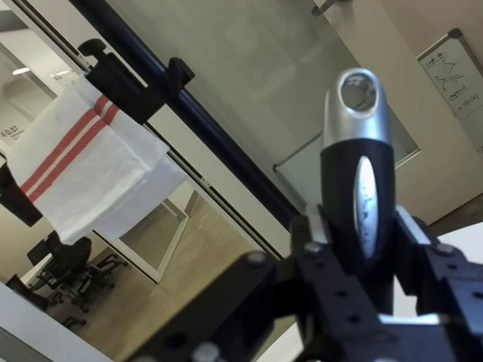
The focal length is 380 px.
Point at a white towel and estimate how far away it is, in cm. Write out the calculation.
Position in the image: (94, 173)
Edge pixels: (42, 112), (138, 221)
Size in pixels = sqrt((138 - 42)^2 + (221 - 112)^2) = 145 px
Actual size: about 17.9 cm
Depth = focal length * actual size / size in pixels = 380 * 17.9 / 145 = 46.9 cm
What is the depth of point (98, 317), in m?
3.982
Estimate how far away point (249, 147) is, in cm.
174.5
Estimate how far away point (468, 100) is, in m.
1.579
